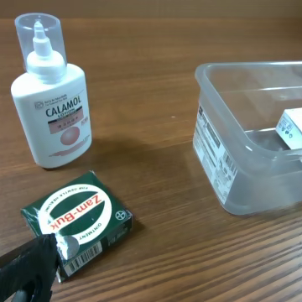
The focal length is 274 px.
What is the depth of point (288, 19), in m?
0.744
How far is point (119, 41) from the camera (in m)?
0.493
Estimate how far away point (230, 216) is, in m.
0.267
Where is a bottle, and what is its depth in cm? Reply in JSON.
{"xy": [49, 100], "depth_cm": 21.9}
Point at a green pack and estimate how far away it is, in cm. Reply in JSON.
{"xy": [78, 220], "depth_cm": 21.1}
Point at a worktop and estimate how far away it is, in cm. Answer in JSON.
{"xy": [157, 50], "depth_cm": 49.0}
